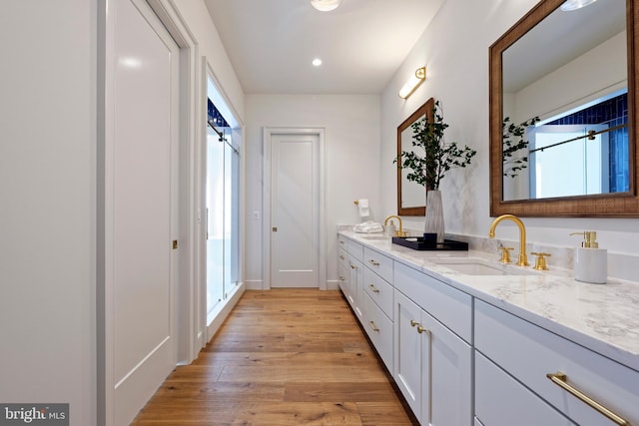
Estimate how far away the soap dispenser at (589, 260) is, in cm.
89.1
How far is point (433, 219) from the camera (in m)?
1.877
